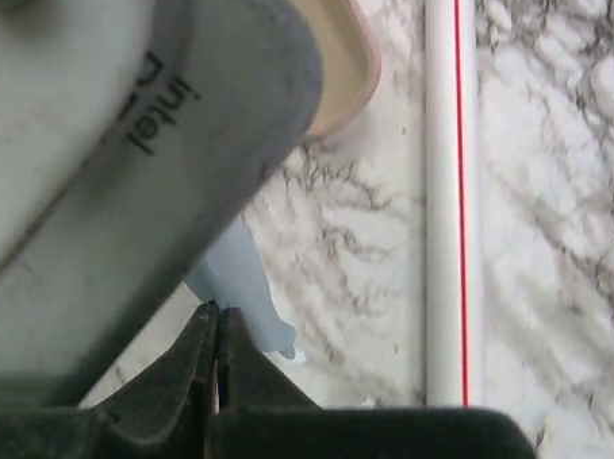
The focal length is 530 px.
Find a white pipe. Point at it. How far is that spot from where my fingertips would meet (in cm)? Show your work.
Where the fingertips would meet: at (224, 316), depth ≈ 14.9 cm
White pipe: at (455, 290), depth ≈ 23.6 cm
Forward = object depth − fingertip depth = 23.6 − 14.9 = 8.7 cm
Right of the fingertips ≈ 10.0 cm
Down from the fingertips ≈ 0.0 cm
Distance = √(forward² + right² + down²) = √(8.7² + 10.0² + 0.0²) = 13.3 cm
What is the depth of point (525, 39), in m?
0.293
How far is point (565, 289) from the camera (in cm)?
25.7
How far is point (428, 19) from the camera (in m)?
0.283
